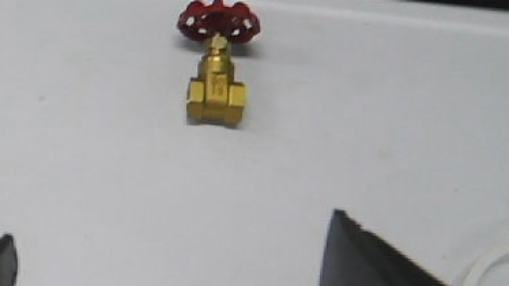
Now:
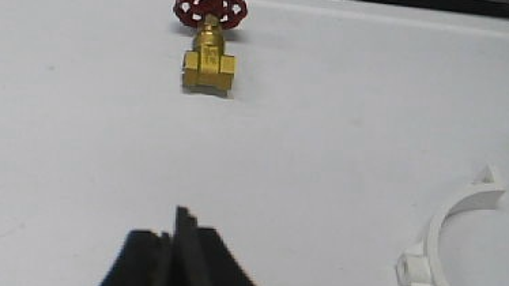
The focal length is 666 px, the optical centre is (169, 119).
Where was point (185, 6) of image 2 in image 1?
[190, 20]
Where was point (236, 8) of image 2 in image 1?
[247, 24]
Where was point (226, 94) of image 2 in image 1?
[236, 126]
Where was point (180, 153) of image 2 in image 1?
[182, 202]
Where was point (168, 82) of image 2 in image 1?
[170, 112]
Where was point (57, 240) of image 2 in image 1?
out of view
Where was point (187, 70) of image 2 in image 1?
[191, 102]
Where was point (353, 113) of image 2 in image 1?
[377, 146]
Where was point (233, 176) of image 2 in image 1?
[240, 230]
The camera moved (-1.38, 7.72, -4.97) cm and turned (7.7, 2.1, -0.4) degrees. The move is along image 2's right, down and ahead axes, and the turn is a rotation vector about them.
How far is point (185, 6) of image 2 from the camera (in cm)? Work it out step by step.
Same point in image 1: (190, 20)
Lens distortion: small
Corrected for the turn = (190, 20) rotated by (-7.7, -2.1, 0.4) degrees = (166, 110)
Parallax in y = 110 - 6 = 104 px
Pixels from centre = 110 - 119 = -9 px
Depth = (focal length * move down - pixels from centre * move ahead) / parallax = (666 * 7.72 - (-9) * (-4.97)) / 104 = (5141.52 - 44.73) / 104 = 5096.79 / 104 = 49.0 cm
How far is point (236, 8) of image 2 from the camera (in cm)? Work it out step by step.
Same point in image 1: (247, 24)
Lens distortion: small
Corrected for the turn = (247, 24) rotated by (-7.7, -2.1, 0.4) degrees = (222, 115)
Parallax in y = 115 - 8 = 107 px
Pixels from centre = 115 - 119 = -4 px
Depth = (focal length * move down - pixels from centre * move ahead) / parallax = (666 * 7.72 - (-4) * (-4.97)) / 107 = (5141.52 - 19.88) / 107 = 5121.64 / 107 = 47.9 cm
